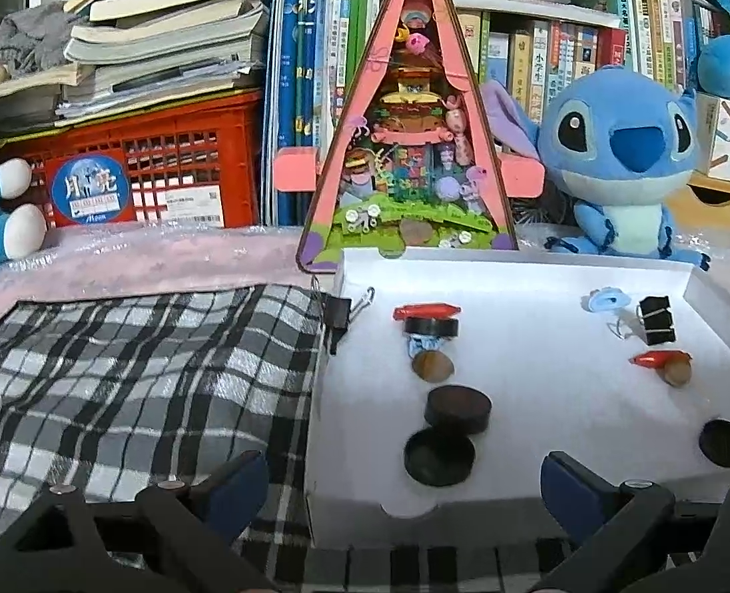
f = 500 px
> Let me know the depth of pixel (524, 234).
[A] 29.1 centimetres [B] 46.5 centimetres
[B] 46.5 centimetres
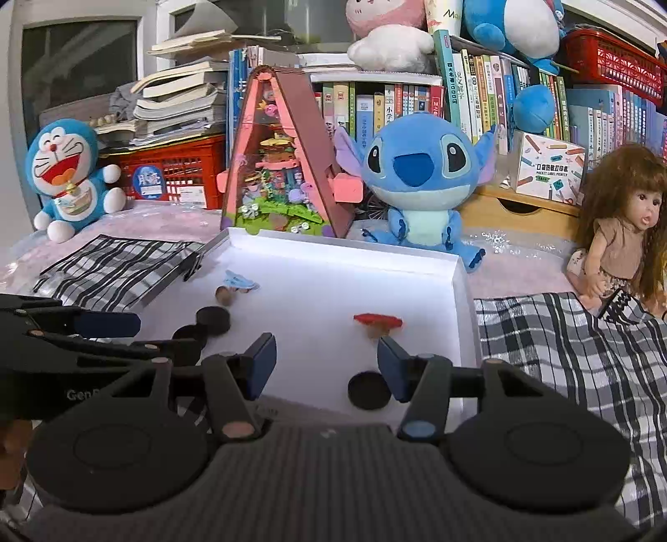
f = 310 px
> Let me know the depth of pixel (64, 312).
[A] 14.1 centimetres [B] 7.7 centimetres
[A] 14.1 centimetres
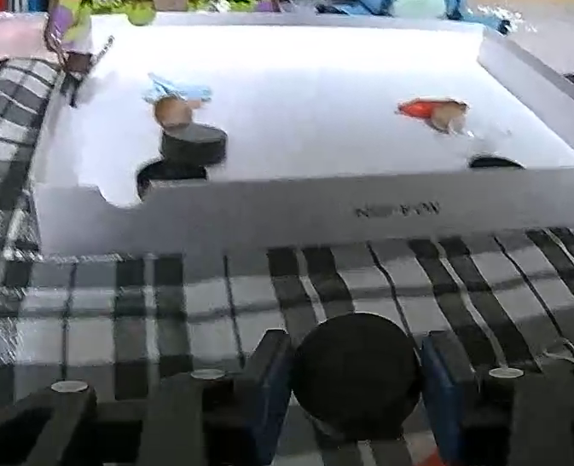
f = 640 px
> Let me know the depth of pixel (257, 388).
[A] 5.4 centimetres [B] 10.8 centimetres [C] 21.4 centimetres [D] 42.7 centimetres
[B] 10.8 centimetres
